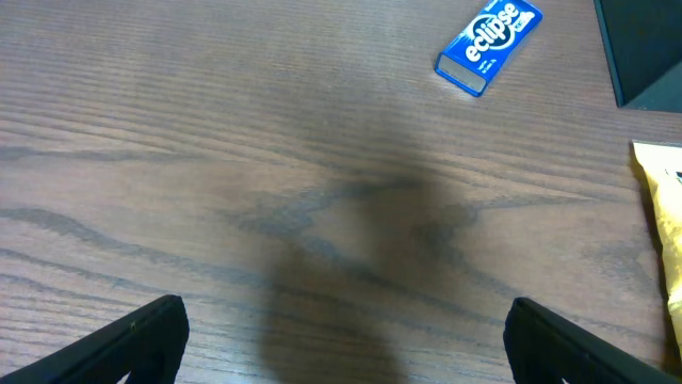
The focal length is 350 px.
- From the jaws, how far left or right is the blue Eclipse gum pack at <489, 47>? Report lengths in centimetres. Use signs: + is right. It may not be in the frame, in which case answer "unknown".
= 9.7
